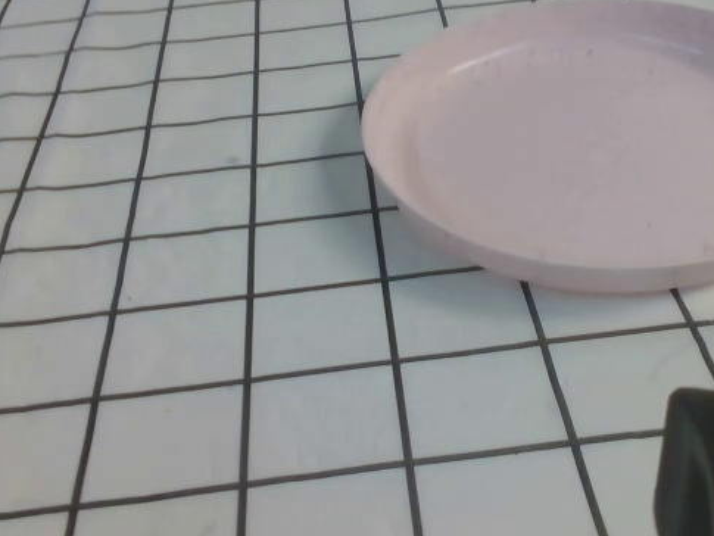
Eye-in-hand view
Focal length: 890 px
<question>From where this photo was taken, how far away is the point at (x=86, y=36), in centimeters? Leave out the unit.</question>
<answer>48.2</answer>
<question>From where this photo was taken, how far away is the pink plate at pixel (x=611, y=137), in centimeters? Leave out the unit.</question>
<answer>35.5</answer>
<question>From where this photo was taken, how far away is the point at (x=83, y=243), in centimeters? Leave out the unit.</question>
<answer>34.9</answer>
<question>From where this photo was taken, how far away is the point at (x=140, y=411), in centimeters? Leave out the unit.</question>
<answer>28.3</answer>
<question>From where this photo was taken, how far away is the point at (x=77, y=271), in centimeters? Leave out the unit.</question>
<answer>33.7</answer>
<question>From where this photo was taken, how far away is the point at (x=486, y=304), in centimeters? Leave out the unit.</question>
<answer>29.8</answer>
